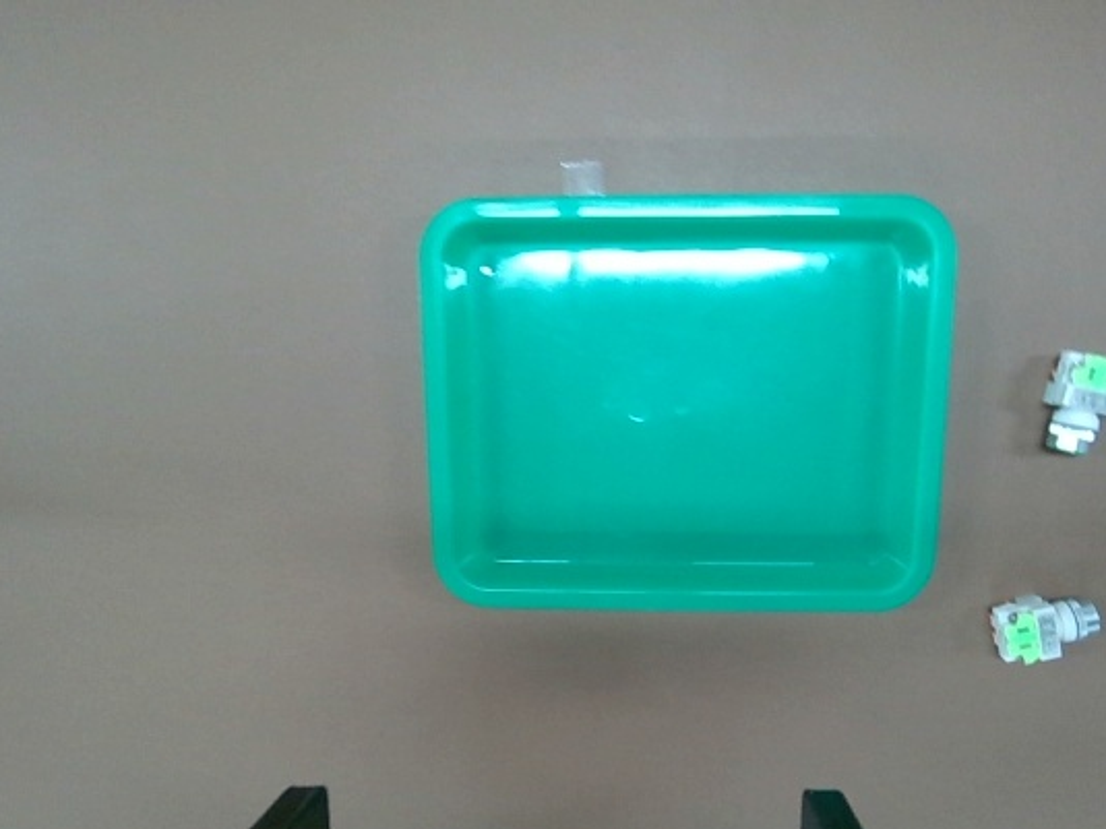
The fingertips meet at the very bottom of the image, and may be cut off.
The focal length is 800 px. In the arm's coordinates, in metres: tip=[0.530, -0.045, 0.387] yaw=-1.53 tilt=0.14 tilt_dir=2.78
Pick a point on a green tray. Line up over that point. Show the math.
Green tray: at (683, 590)
Spot straight below the gripper: (633, 473)
Offset right in the picture ≈ 0.033 m
Offset up in the picture ≈ -0.076 m
Picture right, in the arm's axes = (cos(yaw), sin(yaw)) = (cos(-1.53), sin(-1.53)) = (0.041, -0.999)
Picture up, in the arm's axes = (-sin(yaw), cos(yaw)) = (0.999, 0.041)
Move = offset right × picture right + offset up × picture up = 0.033 × (0.041, -0.999) + (-0.076) × (0.999, 0.041) = (-0.075, -0.036) m
Goal = tip + move = (0.530, -0.045) + (-0.075, -0.036) = (0.455, -0.081) m
Length of the move = √((-0.075)² + (-0.036)²) = 0.083 m
Lined up to begin with (within 0.02 m)? 0.083 ≥ 0.02, so no
